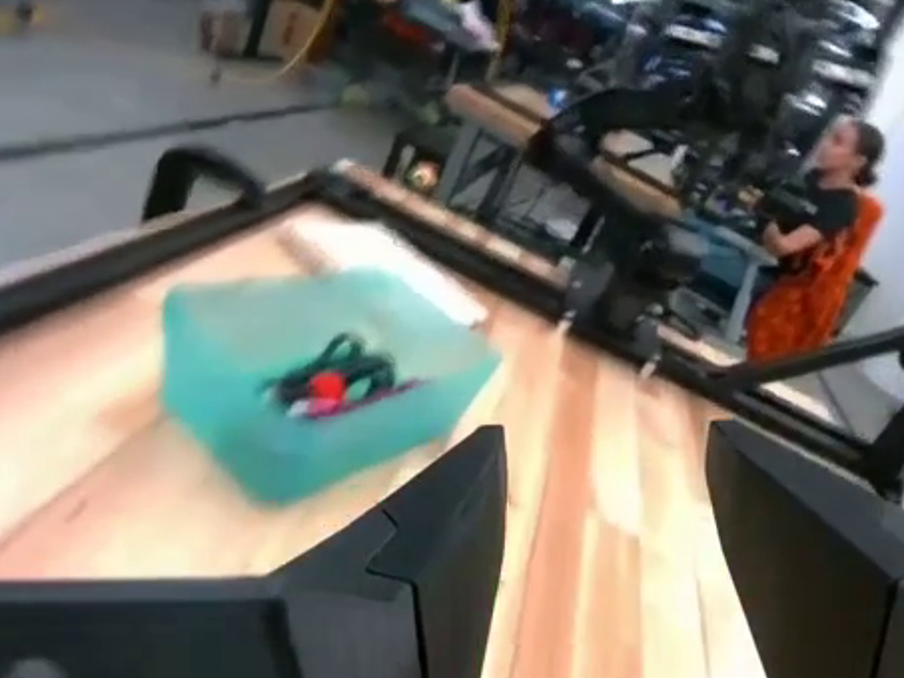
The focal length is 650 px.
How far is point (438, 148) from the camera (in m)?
2.614
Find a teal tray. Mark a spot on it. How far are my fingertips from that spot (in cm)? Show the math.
Where the fingertips would meet: pixel (607, 452), depth ≈ 11.0 cm
Teal tray: pixel (246, 330), depth ≈ 40.0 cm
Ahead = object depth − fingertip depth = 40.0 − 11.0 = 29.0 cm
Right of the fingertips ≈ -19.7 cm
Down from the fingertips ≈ -2.5 cm
Distance = √(ahead² + right² + down²) = √(29.0² + (-19.7)² + (-2.5)²) = 35.1 cm
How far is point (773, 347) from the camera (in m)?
2.419
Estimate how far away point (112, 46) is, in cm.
325.3
